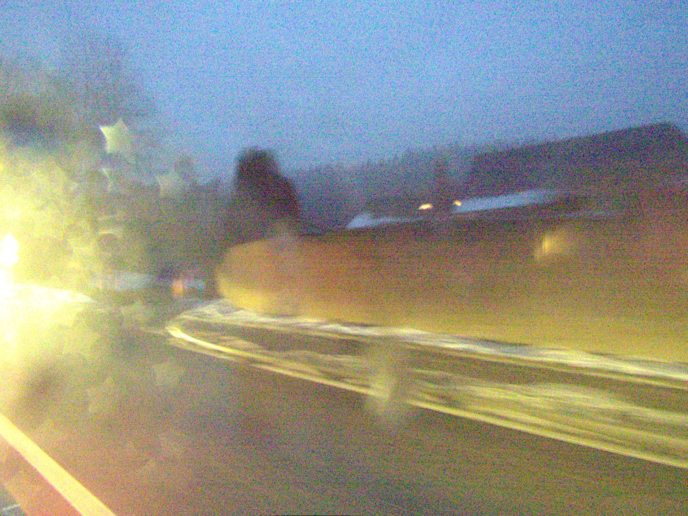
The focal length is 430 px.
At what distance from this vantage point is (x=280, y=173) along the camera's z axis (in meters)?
20.5

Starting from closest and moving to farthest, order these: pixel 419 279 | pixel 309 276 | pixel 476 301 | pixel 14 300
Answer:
pixel 476 301, pixel 419 279, pixel 309 276, pixel 14 300

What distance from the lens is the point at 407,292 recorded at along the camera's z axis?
756 centimetres

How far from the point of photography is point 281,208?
63.0ft

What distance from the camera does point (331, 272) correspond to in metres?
8.56

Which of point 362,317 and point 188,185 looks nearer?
point 362,317

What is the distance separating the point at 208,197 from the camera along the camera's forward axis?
74059 millimetres

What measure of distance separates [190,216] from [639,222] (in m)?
63.1

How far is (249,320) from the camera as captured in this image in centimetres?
959

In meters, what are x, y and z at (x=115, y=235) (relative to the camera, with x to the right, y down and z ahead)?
(-14.12, -1.36, 25.66)

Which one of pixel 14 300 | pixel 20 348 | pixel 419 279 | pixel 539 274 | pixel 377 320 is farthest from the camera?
pixel 20 348

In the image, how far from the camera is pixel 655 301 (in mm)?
5442

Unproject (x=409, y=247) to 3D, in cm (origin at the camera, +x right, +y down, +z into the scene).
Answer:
(111, -18, 752)

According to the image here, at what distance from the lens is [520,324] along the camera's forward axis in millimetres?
6378

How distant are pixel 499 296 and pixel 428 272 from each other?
1190mm

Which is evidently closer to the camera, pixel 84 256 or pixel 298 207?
pixel 298 207

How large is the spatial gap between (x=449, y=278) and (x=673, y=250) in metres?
2.83

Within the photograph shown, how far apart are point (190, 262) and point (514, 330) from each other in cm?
6294

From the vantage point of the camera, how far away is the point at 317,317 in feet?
29.0

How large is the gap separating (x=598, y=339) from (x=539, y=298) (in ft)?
2.76

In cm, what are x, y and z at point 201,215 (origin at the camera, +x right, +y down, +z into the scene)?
(-2081, -609, 6125)

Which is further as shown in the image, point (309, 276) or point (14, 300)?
point (14, 300)

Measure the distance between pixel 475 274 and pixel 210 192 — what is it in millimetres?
70698
